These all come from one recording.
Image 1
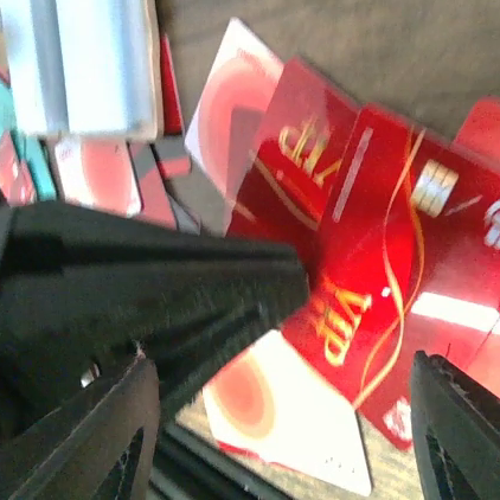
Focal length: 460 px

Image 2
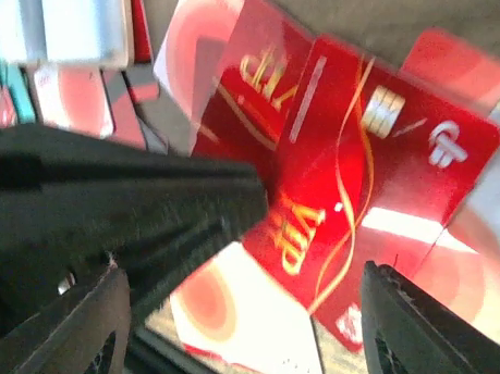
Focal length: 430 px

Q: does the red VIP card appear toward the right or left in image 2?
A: Right.
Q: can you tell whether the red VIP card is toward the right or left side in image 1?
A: Right.
